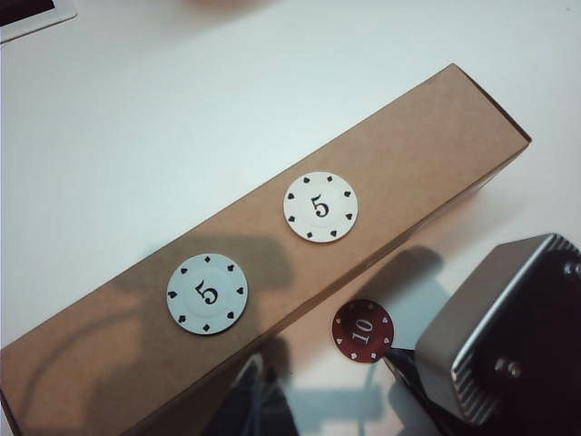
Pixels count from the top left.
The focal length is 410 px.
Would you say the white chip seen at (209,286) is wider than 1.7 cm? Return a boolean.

True

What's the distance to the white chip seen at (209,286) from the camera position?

19.9 cm

